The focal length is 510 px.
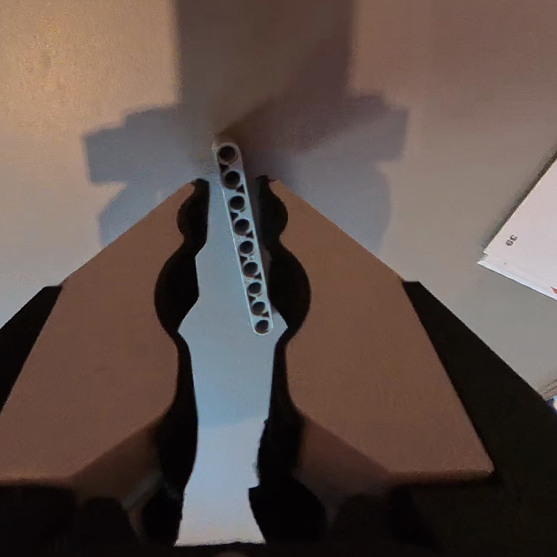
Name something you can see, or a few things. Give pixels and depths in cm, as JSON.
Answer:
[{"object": "light grey perforated beam", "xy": [244, 242], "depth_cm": 16.8}]

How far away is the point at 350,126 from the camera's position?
0.16m

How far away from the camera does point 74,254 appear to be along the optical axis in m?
0.16

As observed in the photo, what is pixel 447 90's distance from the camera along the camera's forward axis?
0.514 feet

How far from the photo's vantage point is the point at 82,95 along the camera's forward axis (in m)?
0.13

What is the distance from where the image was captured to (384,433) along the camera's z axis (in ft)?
0.24
